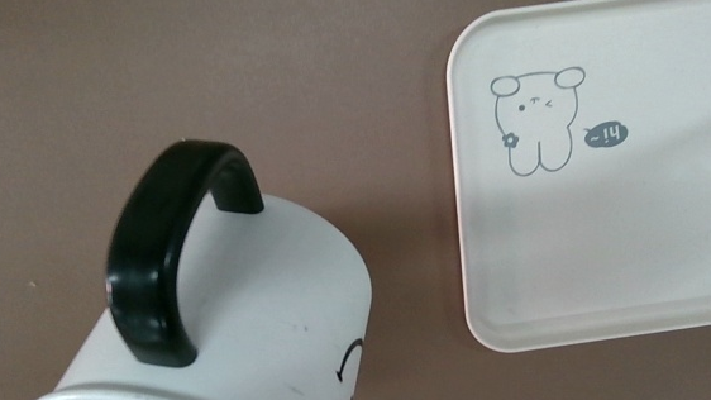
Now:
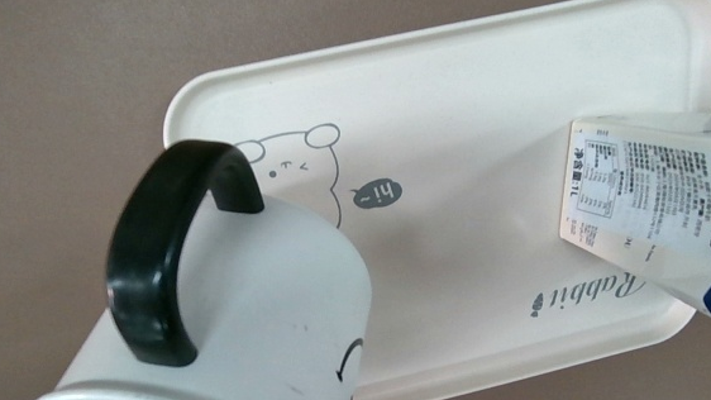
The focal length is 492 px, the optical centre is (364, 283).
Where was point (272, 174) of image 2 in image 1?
[521, 107]
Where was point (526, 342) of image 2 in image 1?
out of view
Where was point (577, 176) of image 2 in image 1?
out of view
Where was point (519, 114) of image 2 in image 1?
out of view
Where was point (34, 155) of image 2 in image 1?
[331, 74]
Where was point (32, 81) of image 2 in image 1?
[345, 12]
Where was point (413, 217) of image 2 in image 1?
[631, 159]
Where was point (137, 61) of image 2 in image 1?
[430, 1]
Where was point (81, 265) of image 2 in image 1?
[345, 174]
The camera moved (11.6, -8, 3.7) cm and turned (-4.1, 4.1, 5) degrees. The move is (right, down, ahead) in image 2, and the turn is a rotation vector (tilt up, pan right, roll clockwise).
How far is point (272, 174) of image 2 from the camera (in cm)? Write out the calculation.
Match in image 1: (521, 107)
Lens distortion: small
Without the rotation = (521, 107) rotated by (4.1, -4.1, -5) degrees = (470, 58)
Parallax in x = 470 - 272 = 198 px
Pixels from centre = 470 - 364 = 106 px
Depth = (focal length * move right - pixels from centre * move ahead) / parallax = (492 * 11.6 - 106 * 3.7) / 198 = (5707.2 - 392.2) / 198 = 5315 / 198 = 26.8 cm
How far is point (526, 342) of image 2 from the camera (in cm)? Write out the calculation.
Match in image 1: out of view, so can't triangulate
Estimated depth: about 32.9 cm
